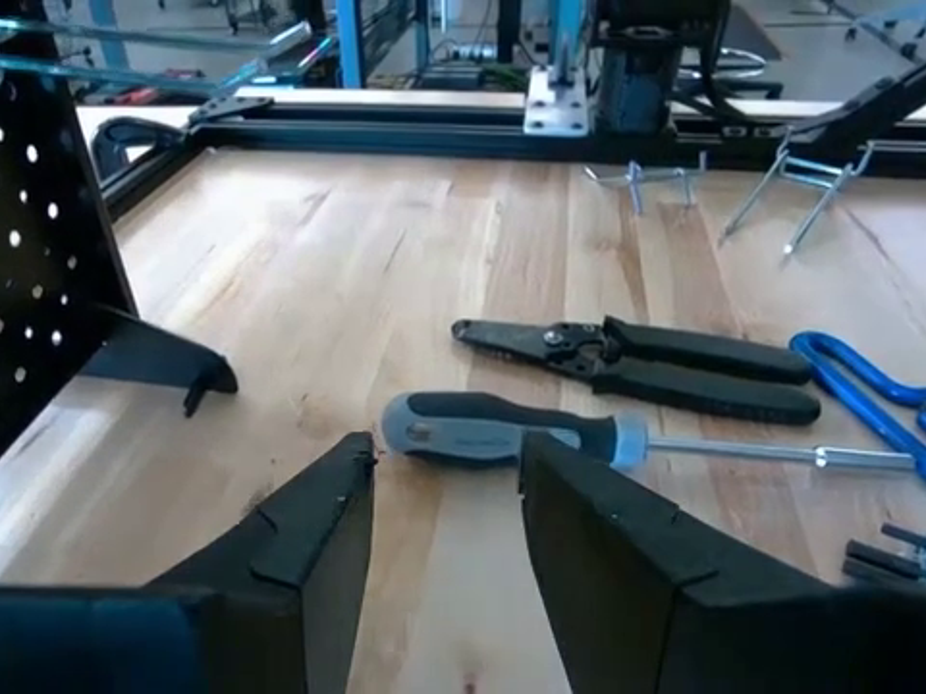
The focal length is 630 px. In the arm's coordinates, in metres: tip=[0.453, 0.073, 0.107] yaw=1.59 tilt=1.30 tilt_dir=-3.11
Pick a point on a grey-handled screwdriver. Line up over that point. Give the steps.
Grey-handled screwdriver: at (502, 430)
Where the gripper would land: below the picture
Offset right in the picture ≈ 0.026 m
Offset up in the picture ≈ 0.099 m
Picture right, in the arm's axes = (cos(yaw), sin(yaw)) = (cos(1.59), sin(1.59)) = (-0.019, 1.000)
Picture up, in the arm's axes = (-sin(yaw), cos(yaw)) = (-1.000, -0.019)
Move = offset right * picture right + offset up * picture up = 0.026 * (-0.019, 1.000) + 0.099 * (-1.000, -0.019) = (-0.099, 0.024) m
Goal = tip + move = (0.453, 0.073) + (-0.099, 0.024) = (0.354, 0.097) m
Distance to move = sqrt((-0.099)^2 + 0.024^2) = 0.102 m
Already lined up (within 0.02 m)? 0.102 >= 0.02, so no
